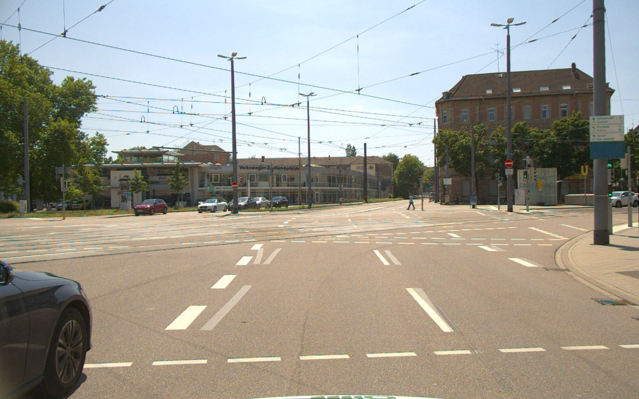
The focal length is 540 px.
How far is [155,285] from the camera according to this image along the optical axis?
31.3ft

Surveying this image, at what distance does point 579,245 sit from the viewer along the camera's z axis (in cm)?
1598

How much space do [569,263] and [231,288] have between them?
312 inches

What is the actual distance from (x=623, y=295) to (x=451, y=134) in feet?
224

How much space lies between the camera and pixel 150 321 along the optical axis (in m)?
6.71

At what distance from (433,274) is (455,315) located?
3570 mm

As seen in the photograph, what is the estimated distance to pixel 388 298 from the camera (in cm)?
839

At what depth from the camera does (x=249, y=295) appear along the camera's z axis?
28.1 feet

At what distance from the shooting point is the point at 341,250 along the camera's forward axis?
578 inches

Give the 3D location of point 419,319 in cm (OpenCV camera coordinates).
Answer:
(122, 152, 694)

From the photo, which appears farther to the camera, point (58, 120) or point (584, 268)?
point (58, 120)

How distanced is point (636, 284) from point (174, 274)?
28.2 ft

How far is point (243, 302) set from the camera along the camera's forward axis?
8023mm

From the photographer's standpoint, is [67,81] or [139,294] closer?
[139,294]

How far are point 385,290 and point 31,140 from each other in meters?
59.5

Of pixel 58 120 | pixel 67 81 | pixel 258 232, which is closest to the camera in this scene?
pixel 258 232

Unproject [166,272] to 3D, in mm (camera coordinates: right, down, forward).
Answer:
(-3215, 1485, 10920)

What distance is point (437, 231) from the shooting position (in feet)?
69.5

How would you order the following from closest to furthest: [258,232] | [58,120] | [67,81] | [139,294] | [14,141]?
[139,294]
[258,232]
[14,141]
[58,120]
[67,81]

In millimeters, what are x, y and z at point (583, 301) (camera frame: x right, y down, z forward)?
(3977, 1540, 8245)

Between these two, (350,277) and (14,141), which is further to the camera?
(14,141)

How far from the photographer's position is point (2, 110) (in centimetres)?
6038

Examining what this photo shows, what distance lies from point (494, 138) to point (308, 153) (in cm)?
2765
